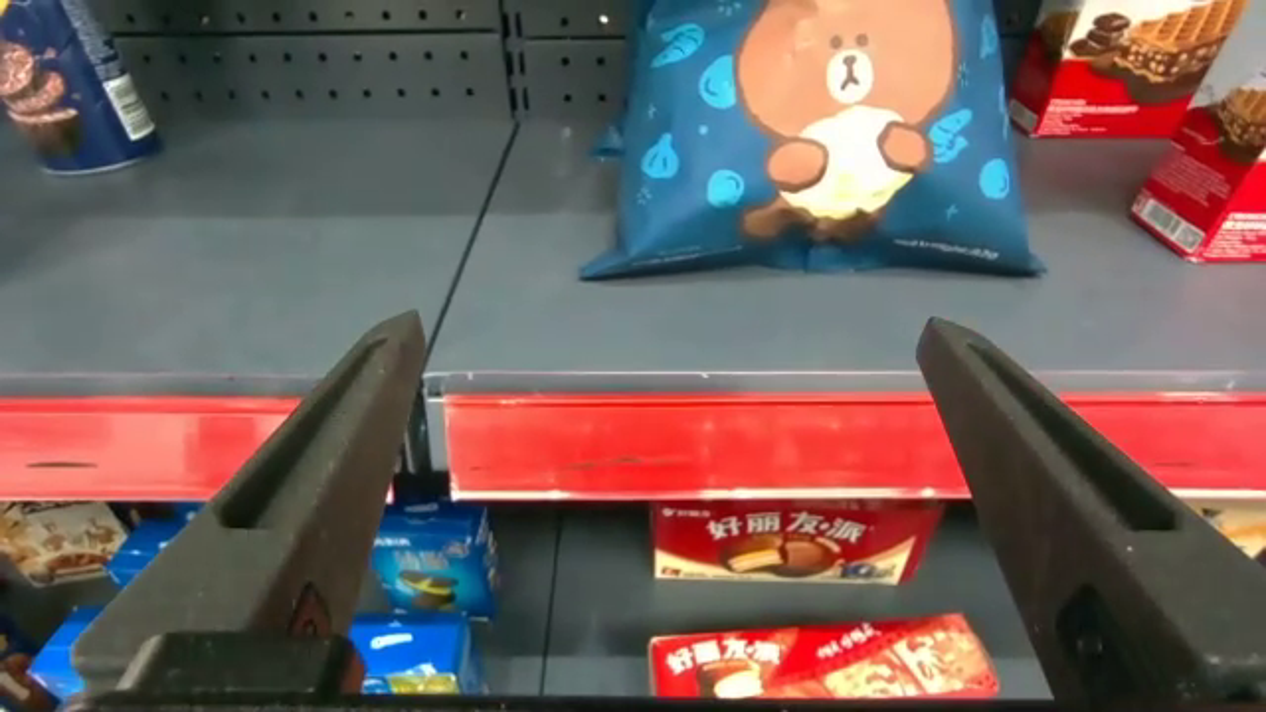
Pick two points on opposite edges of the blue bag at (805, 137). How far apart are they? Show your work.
Physical span ≈ 16.2 cm
Edges: (626, 139), (1010, 135)
Span in pixels = √((1010 − 626)² + (139 − 135)²) = 384 px
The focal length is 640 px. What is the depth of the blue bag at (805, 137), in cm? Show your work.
Depth = focal length × physical span / span in pixels = 640 × 16.2 / 384 = 27.0 cm
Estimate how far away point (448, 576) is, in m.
0.560
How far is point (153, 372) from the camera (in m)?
0.247
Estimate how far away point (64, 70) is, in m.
0.361
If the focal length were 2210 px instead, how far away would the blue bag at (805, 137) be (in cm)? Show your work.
Depth = focal length × physical span / span in pixels = 2210 × 16.2 / 384 = 93.2 cm
